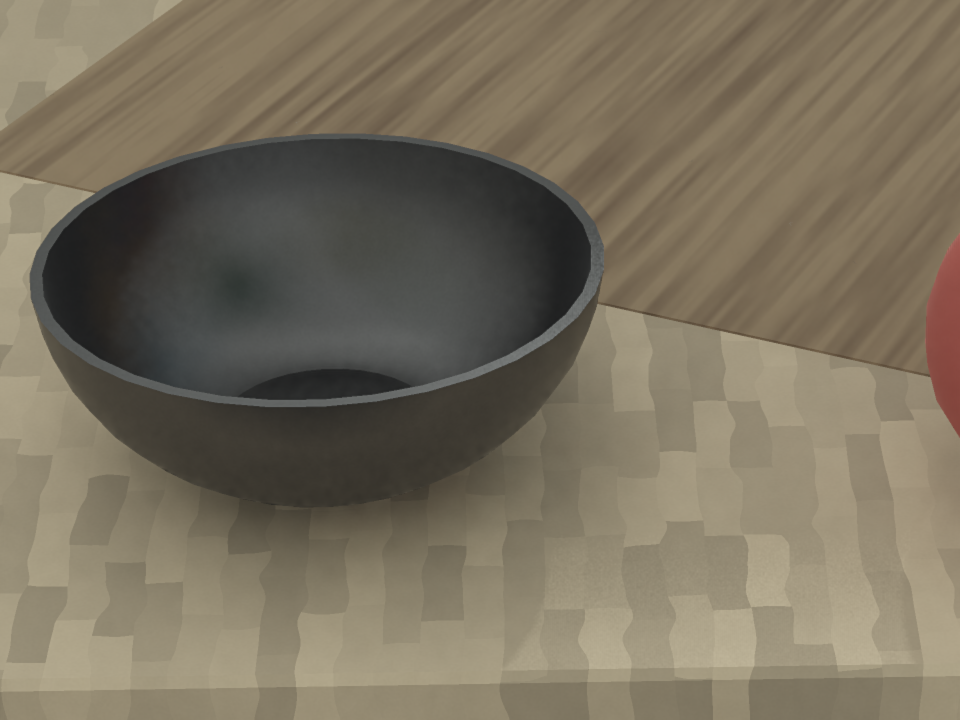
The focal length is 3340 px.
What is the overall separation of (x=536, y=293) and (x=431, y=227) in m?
0.039

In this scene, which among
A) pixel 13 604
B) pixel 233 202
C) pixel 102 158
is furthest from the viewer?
pixel 102 158

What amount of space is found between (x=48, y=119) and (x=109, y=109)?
1.8 cm

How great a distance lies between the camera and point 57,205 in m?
0.922

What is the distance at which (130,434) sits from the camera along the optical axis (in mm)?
757

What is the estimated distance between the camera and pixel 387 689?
0.726 m

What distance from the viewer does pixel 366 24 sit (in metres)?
1.020

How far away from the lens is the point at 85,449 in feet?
2.657

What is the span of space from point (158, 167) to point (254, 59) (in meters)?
0.174

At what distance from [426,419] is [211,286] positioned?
12.0 centimetres

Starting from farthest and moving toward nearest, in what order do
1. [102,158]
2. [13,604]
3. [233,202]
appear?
1. [102,158]
2. [233,202]
3. [13,604]

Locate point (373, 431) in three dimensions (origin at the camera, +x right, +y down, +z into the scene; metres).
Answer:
(-0.023, 0.016, 0.735)

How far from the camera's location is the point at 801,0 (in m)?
1.027

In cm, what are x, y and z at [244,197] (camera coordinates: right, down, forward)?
(-5.9, -4.1, 84.4)

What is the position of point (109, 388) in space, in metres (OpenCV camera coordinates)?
(-0.083, 0.006, 0.747)

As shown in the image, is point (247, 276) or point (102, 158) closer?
point (247, 276)

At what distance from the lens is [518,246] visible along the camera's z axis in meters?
0.827

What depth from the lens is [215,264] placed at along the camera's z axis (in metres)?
0.841

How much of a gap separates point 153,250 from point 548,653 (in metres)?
0.167

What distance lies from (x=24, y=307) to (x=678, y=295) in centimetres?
17.1

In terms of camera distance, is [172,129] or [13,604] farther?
[172,129]

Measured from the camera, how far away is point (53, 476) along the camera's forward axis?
800 mm

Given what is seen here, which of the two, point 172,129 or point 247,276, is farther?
point 172,129
